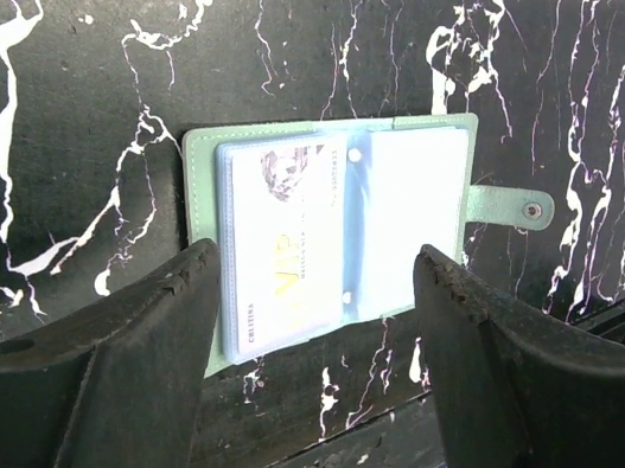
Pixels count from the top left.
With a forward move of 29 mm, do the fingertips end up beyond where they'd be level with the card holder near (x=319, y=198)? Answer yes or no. no
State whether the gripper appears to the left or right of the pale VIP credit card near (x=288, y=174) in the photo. right
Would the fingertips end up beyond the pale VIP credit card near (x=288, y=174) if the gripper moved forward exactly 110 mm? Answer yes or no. yes
